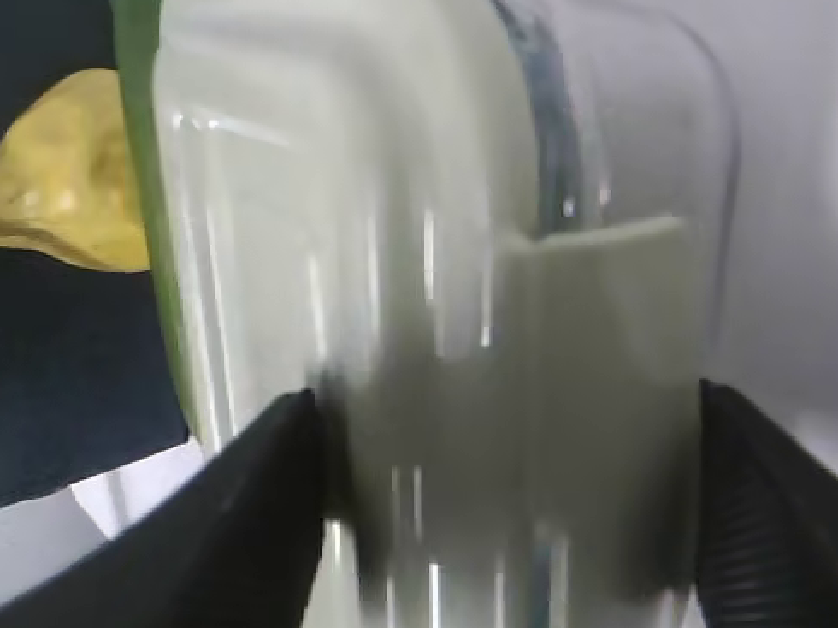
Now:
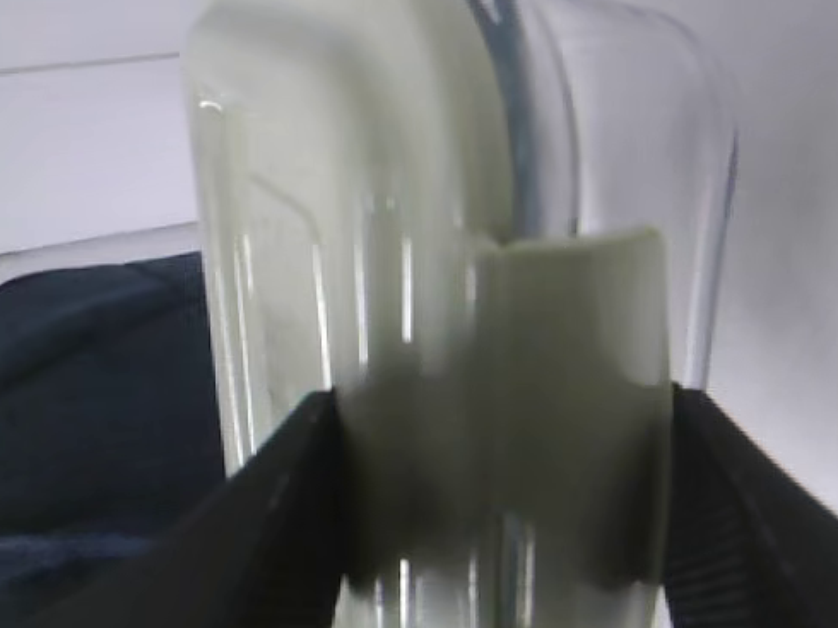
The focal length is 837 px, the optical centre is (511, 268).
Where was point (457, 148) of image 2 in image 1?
moved
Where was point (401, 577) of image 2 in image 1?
moved
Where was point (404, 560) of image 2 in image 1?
moved
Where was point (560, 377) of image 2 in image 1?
moved
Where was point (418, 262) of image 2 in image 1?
moved
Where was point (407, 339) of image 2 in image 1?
moved
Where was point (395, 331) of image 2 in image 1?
moved
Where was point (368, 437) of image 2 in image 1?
moved
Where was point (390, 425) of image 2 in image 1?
moved
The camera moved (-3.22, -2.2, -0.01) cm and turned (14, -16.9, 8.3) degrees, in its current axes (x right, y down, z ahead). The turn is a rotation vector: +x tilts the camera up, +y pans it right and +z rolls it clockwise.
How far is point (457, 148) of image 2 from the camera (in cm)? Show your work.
In image 1: it moved, so can't triangulate
Estimated depth ≈ 8.9 cm
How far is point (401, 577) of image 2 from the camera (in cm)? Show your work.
In image 1: it moved, so can't triangulate
Estimated depth ≈ 10.7 cm
